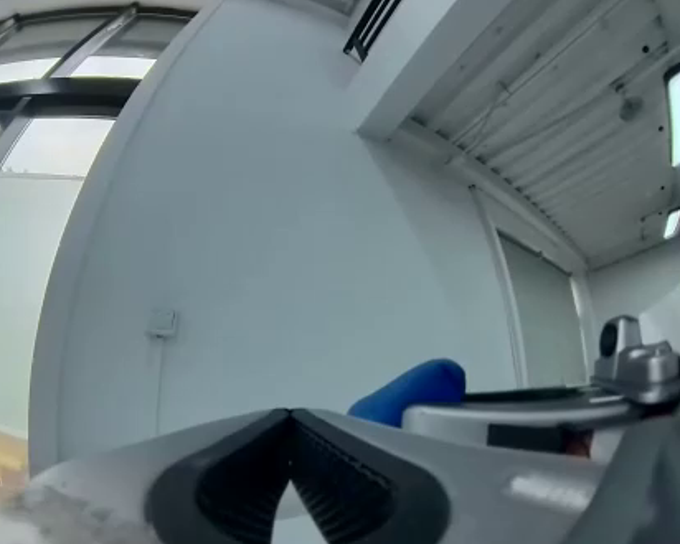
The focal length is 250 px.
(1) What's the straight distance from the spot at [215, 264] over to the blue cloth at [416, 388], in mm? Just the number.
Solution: 713
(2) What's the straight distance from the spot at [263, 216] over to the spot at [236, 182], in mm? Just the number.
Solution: 173
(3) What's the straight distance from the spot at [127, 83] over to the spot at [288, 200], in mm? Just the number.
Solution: 1312
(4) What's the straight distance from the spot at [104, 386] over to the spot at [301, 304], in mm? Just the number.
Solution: 638
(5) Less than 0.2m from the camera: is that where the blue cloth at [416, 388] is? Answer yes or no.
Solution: Yes.
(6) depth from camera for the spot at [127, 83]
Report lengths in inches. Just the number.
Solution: 36.7
